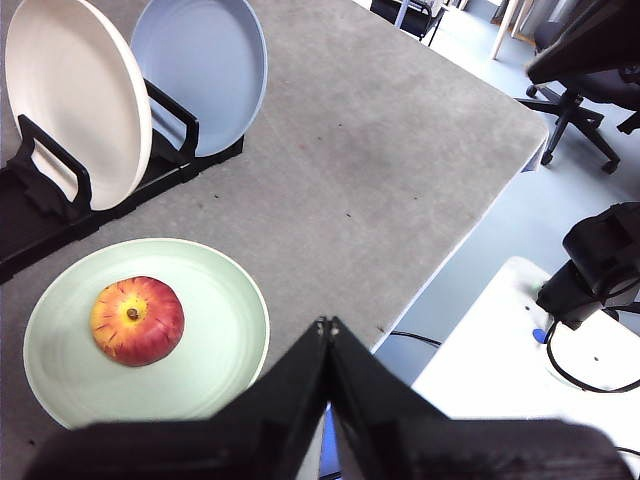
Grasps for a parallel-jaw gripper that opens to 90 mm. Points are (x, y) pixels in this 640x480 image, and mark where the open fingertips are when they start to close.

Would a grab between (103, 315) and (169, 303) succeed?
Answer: No

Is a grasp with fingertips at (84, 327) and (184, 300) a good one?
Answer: Yes

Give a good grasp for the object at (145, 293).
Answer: [[83, 338], [191, 315]]

